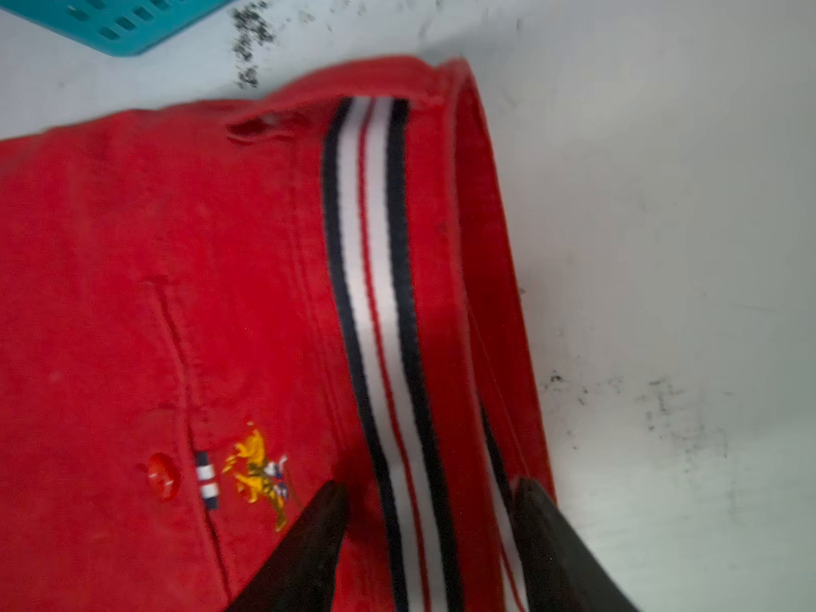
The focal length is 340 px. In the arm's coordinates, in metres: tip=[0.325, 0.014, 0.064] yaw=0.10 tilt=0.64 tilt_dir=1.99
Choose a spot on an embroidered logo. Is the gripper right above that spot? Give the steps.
Embroidered logo: at (261, 481)
Going straight down, the gripper lands at: (454, 447)
Error right in the picture ≈ -0.058 m
Error up in the picture ≈ -0.002 m
Picture right, in the arm's axes = (cos(yaw), sin(yaw)) = (cos(0.10), sin(0.10)) = (0.995, 0.100)
Picture up, in the arm's axes = (-sin(yaw), cos(yaw)) = (-0.100, 0.995)
Move = error right · picture right + error up · picture up = -0.058 · (0.995, 0.100) + (-0.002) · (-0.100, 0.995) = (-0.058, -0.008) m
New position = tip + move = (0.325, 0.014) + (-0.058, -0.008) = (0.267, 0.006) m
Length of the move = √((-0.058)² + (-0.008)²) = 0.059 m
Lined up (within 0.02 m)? 0.059 ≥ 0.02, so no
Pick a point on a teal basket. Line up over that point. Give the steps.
Teal basket: at (122, 26)
Going straight down, the gripper lands at: (454, 447)
Error right in the picture ≈ -0.163 m
Error up in the picture ≈ 0.189 m
Picture right, in the arm's axes = (cos(yaw), sin(yaw)) = (cos(0.10), sin(0.10)) = (0.995, 0.100)
Picture up, in the arm's axes = (-sin(yaw), cos(yaw)) = (-0.100, 0.995)
Move = error right · picture right + error up · picture up = -0.163 · (0.995, 0.100) + 0.189 · (-0.100, 0.995) = (-0.181, 0.172) m
New position = tip + move = (0.325, 0.014) + (-0.181, 0.172) = (0.144, 0.186) m
Length of the move = √((-0.181)² + 0.172²) = 0.250 m
Already lined up (within 0.02 m)? 0.250 ≥ 0.02, so no
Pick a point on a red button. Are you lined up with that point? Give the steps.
Red button: at (162, 475)
Going straight down, the gripper lands at: (454, 447)
Error right in the picture ≈ -0.100 m
Error up in the picture ≈ -0.004 m
Picture right, in the arm's axes = (cos(yaw), sin(yaw)) = (cos(0.10), sin(0.10)) = (0.995, 0.100)
Picture up, in the arm's axes = (-sin(yaw), cos(yaw)) = (-0.100, 0.995)
Move = error right · picture right + error up · picture up = -0.100 · (0.995, 0.100) + (-0.004) · (-0.100, 0.995) = (-0.099, -0.014) m
New position = tip + move = (0.325, 0.014) + (-0.099, -0.014) = (0.226, 0.000) m
Length of the move = √((-0.099)² + (-0.014)²) = 0.100 m
Lined up (within 0.02 m)? 0.100 ≥ 0.02, so no
